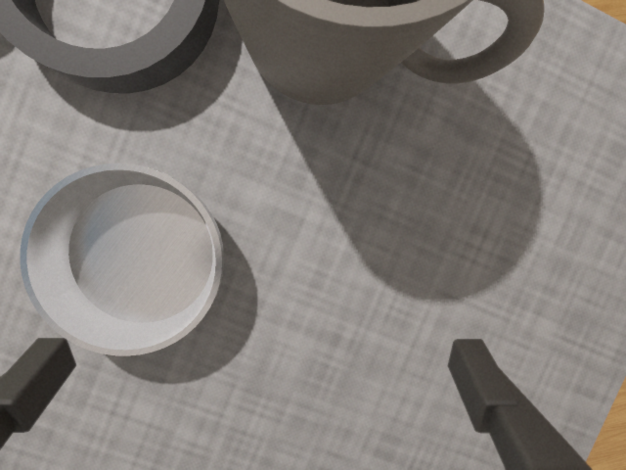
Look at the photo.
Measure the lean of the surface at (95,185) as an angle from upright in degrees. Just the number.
17
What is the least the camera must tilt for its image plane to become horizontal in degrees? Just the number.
7
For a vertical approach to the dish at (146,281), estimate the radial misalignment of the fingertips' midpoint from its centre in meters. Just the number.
0.066
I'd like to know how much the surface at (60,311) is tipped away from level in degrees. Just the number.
85
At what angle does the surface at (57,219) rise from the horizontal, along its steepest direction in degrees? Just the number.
76
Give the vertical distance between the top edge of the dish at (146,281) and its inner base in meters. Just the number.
0.023
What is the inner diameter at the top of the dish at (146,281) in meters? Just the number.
0.080
